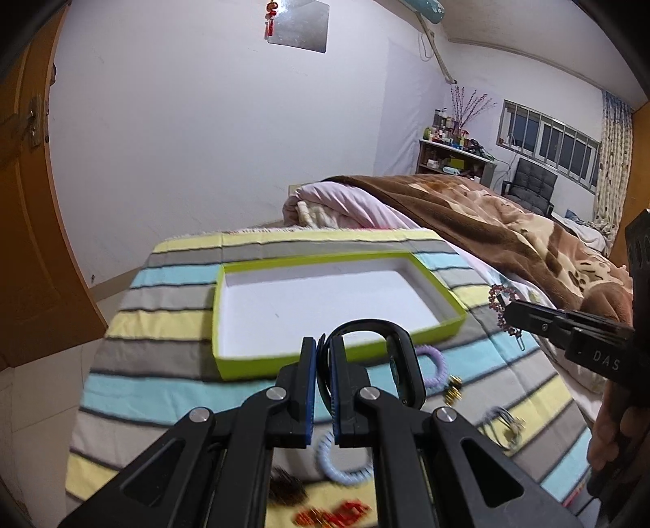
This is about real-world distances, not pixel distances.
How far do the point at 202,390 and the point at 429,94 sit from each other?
2.70 metres

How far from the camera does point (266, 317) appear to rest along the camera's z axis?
0.28 meters

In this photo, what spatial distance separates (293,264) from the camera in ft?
1.09

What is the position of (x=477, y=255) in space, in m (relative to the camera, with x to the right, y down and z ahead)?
(0.417, -0.063, 0.571)

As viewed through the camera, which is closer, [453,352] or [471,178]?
[453,352]

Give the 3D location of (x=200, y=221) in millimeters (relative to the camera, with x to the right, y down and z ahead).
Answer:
(-624, -297, 1170)

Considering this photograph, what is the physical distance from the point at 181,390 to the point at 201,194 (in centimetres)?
114.8

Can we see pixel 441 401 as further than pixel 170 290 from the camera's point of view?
No

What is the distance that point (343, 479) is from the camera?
14.3cm

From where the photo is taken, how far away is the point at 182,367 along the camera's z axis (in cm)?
20.9

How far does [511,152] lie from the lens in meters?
1.66

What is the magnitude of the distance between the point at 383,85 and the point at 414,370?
2004 millimetres

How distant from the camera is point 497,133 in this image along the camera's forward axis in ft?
5.54

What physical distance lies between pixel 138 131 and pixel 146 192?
0.30m

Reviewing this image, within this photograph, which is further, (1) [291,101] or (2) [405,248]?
(1) [291,101]

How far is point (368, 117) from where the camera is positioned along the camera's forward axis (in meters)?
1.49

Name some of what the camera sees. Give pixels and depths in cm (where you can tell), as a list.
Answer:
- pale blue coil tie (345, 467)
- striped bedspread (162, 321): 25.3 cm
- white-floored tray (332, 298): 31.5 cm
- grey tie (505, 427)
- brown blanket (508, 228)
- purple coil tie (441, 370)

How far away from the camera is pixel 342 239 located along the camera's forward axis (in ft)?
1.48
